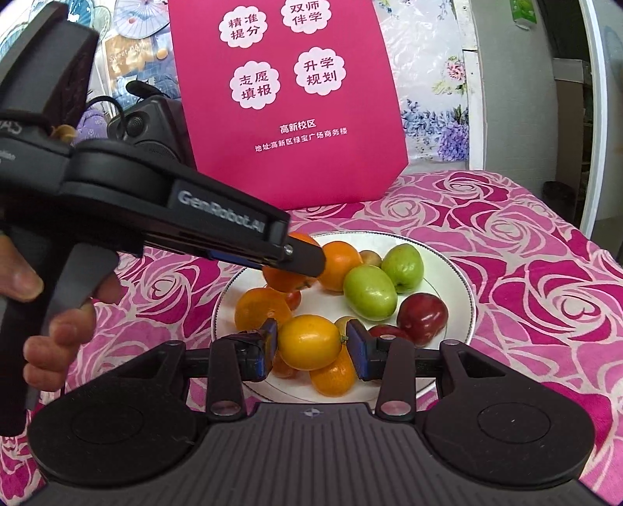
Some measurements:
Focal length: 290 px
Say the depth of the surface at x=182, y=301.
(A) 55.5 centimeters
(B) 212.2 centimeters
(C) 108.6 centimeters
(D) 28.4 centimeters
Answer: D
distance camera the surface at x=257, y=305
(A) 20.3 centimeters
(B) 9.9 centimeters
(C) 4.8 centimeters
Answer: A
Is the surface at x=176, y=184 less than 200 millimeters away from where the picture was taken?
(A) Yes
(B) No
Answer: A
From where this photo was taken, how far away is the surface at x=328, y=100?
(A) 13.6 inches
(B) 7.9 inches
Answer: A
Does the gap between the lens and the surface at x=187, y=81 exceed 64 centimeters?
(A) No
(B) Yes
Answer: A
